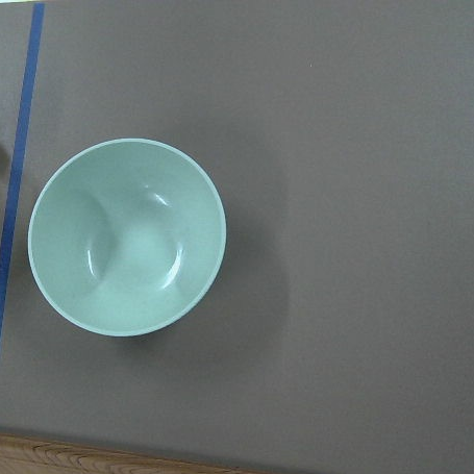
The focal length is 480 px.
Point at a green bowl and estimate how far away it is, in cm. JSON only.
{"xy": [126, 228], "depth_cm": 37.1}
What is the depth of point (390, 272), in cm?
34.7
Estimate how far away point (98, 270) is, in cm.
36.6
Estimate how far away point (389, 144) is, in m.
0.365
